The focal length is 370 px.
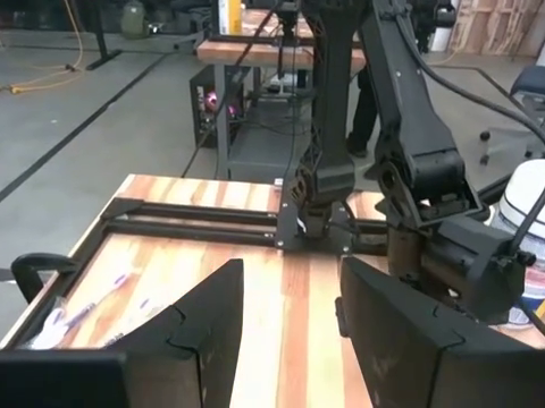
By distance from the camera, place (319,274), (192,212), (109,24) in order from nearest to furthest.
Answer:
(319,274) → (192,212) → (109,24)

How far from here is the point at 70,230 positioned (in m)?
1.944

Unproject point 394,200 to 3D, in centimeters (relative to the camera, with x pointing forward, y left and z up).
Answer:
(36.5, -12.0, 0.4)

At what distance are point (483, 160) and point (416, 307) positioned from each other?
113.92 inches

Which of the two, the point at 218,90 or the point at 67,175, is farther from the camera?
the point at 67,175

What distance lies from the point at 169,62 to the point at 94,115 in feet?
5.008

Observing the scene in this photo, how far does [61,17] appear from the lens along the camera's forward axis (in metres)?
4.490

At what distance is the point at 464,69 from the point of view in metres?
3.972

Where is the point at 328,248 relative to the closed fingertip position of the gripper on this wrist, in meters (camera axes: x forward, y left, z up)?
(0.495, -0.084, -0.053)

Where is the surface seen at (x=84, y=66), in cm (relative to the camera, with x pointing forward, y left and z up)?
(420.2, 218.5, 160.2)

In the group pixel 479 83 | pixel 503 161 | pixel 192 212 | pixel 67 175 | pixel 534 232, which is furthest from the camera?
pixel 479 83

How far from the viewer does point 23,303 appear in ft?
5.098

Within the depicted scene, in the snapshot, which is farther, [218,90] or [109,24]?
[109,24]

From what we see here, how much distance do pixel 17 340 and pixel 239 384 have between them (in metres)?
0.290

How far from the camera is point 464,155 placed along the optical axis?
2617 millimetres

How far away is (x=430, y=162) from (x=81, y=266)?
52.1cm

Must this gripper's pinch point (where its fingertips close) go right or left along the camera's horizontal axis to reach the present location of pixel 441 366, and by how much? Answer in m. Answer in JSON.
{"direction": "right", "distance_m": 0.020}

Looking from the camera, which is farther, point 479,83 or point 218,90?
point 479,83

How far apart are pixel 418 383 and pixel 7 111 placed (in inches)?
157.84

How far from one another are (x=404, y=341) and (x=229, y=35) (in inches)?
77.15

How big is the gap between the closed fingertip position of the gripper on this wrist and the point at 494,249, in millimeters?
249

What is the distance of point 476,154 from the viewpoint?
8.636 feet

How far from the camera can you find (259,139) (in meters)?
2.366

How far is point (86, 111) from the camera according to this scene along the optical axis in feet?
10.506

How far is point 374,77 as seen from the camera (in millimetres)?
378

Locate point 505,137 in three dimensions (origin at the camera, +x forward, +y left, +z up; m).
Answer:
(2.789, -1.750, 0.499)

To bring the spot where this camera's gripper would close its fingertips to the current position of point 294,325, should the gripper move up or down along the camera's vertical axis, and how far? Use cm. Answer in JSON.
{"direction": "down", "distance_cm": 14.9}
